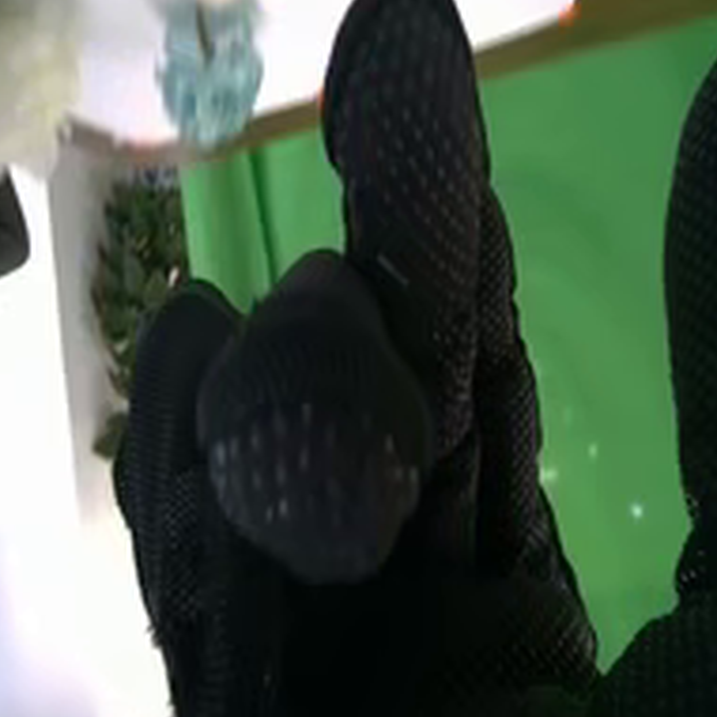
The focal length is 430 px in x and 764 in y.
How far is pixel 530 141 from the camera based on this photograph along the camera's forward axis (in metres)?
1.013

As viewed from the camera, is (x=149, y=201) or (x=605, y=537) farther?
(x=149, y=201)

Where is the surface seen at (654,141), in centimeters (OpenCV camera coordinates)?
(69.9, -28.8, 95.4)

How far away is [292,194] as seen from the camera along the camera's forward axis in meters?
1.276

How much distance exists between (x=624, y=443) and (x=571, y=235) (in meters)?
0.322

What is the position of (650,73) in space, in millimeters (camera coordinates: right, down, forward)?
(679, -372, 937)

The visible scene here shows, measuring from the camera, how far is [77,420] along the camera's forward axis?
2487mm

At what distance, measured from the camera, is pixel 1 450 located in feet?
8.278

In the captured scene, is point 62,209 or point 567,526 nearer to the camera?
point 567,526

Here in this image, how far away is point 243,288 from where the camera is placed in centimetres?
131.5

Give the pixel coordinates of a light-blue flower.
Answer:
[213, 69]

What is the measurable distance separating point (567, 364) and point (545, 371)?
0.055m

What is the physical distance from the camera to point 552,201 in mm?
1016

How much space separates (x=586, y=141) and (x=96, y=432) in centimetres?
267.2

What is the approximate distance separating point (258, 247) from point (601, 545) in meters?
1.065

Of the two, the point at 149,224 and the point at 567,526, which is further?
the point at 149,224

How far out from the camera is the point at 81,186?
2.513 metres

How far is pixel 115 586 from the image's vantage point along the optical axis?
8.730ft

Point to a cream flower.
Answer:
[16, 88]
